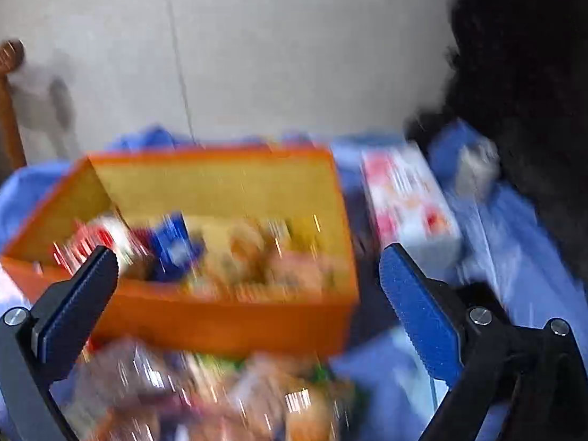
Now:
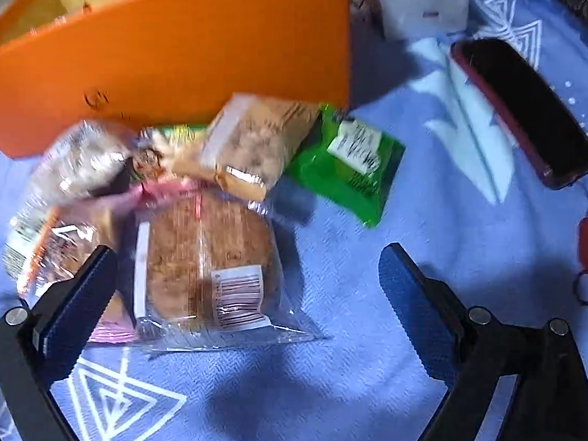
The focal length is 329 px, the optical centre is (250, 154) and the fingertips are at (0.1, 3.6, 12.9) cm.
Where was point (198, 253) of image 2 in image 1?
out of view
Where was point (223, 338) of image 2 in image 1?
out of view
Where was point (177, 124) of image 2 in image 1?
[207, 354]
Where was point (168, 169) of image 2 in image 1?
[203, 398]
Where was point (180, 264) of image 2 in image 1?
out of view
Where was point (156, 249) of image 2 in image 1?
out of view
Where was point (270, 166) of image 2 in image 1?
[278, 412]
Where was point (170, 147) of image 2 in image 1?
[205, 380]
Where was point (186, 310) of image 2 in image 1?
out of view
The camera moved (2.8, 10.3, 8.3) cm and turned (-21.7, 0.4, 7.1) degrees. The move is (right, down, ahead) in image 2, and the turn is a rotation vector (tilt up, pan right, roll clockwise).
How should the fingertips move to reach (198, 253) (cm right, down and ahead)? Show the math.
In image 1: out of view, so can't triangulate
Estimated depth ≈ 15.8 cm
Right of the camera ≈ -2.6 cm
Down from the camera ≈ 4.9 cm
From the fingertips = (right, down, depth) - fingertips = (-2.6, 4.9, 15.8) - (0.1, 3.6, 12.9) = (-2.7, 1.3, 2.9) cm
Would the fingertips close on that exact spot? no
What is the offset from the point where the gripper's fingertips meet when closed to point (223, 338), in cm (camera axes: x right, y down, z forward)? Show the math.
In image 1: out of view, so can't triangulate
Estimated depth ≈ 13.8 cm
Right of the camera ≈ -1.3 cm
Down from the camera ≈ 8.7 cm
From the fingertips = (right, down, depth) - fingertips = (-1.3, 8.7, 13.8) - (0.1, 3.6, 12.9) = (-1.4, 5.1, 0.9) cm
Would the fingertips close on that exact spot? no
